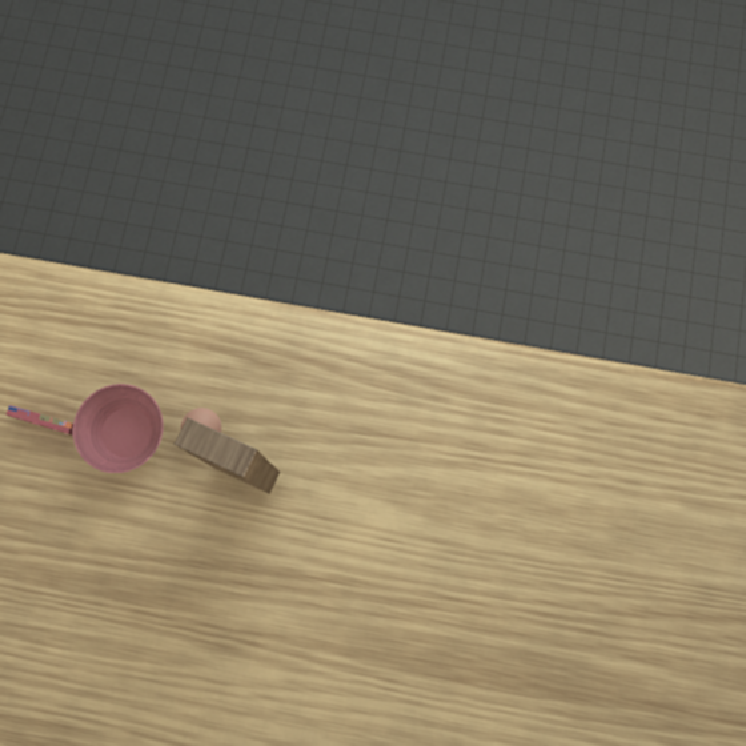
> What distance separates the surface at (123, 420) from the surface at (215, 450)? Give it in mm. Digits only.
241
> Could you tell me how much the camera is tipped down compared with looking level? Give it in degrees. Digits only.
78
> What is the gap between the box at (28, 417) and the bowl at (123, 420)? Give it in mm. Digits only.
9
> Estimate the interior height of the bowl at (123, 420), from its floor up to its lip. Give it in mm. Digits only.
32
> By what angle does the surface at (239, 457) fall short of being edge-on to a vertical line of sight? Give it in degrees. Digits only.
90
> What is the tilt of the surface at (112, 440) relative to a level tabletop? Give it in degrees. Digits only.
1
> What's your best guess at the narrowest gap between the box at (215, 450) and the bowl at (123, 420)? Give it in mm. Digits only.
56
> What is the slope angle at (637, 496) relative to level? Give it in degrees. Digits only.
0
